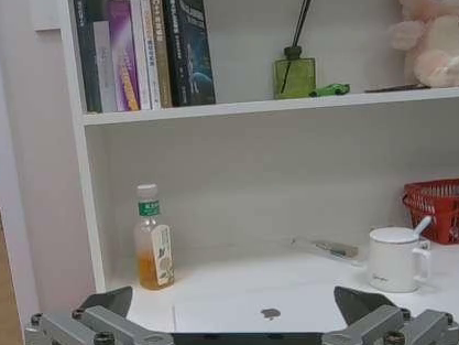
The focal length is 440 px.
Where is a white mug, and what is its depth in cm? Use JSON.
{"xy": [400, 258], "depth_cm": 73.5}
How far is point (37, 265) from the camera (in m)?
1.043
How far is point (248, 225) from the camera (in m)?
1.071
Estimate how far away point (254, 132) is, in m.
1.029
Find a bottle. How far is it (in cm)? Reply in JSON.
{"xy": [152, 234], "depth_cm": 81.6}
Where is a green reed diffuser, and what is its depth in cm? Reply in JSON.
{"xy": [294, 73], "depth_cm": 97.3}
